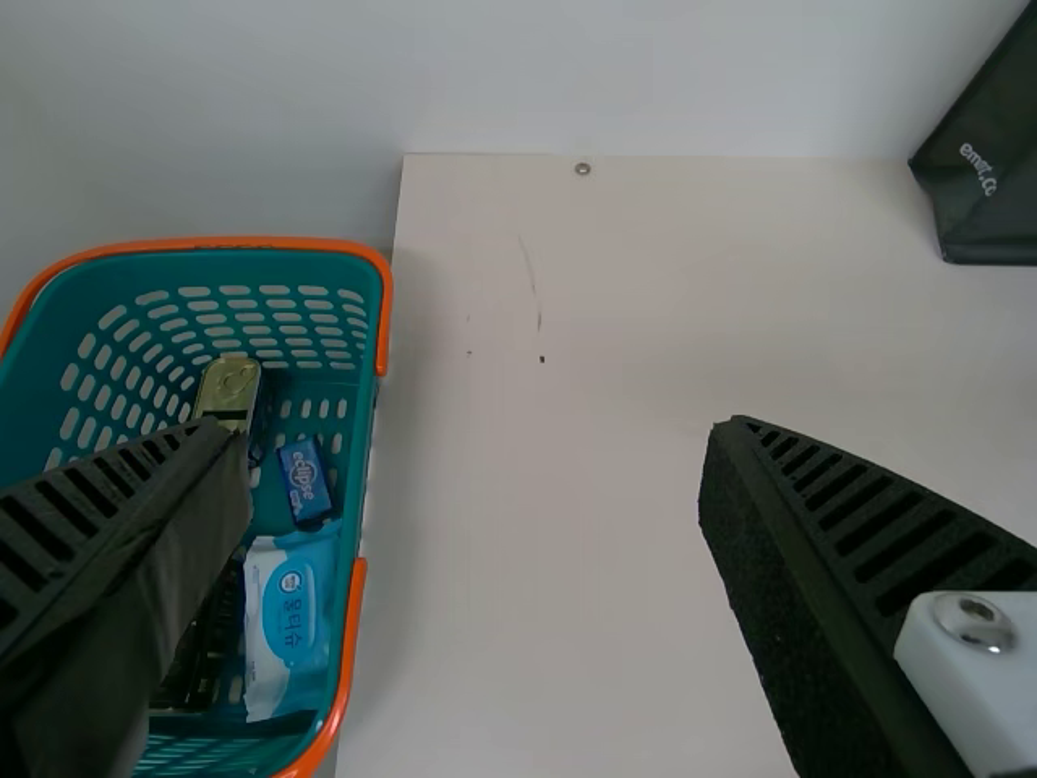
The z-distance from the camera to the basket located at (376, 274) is 466 mm.
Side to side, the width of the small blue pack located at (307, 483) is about 36 mm.
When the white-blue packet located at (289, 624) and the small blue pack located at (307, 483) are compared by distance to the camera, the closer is the white-blue packet.
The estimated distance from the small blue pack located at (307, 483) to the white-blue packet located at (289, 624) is 128 mm.
